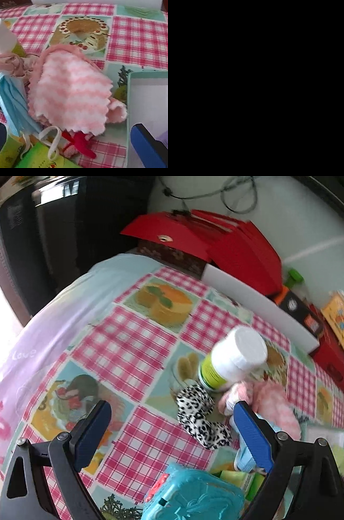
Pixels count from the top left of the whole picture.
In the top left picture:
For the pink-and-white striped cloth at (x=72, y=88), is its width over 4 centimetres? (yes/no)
Yes
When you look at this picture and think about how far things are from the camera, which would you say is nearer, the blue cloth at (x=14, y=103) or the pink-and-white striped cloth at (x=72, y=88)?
The blue cloth
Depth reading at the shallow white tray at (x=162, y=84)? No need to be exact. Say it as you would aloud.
Nineteen centimetres
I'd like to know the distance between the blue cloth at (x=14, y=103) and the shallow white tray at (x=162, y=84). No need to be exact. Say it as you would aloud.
Twenty centimetres
